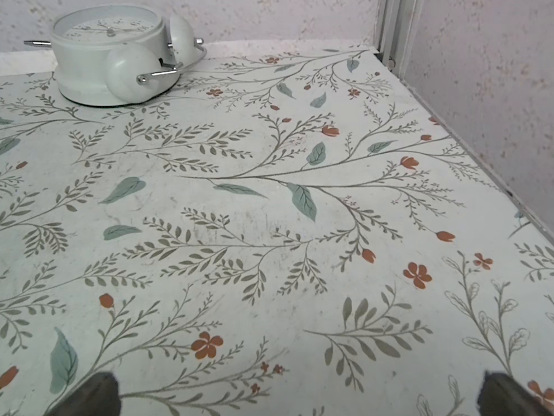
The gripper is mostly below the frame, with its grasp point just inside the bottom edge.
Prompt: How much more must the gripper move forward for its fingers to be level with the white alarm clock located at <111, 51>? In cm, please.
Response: about 27.9 centimeters

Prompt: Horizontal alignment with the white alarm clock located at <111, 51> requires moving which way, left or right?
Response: left

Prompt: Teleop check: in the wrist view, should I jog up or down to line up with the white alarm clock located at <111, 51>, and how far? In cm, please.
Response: up 3.7 centimeters

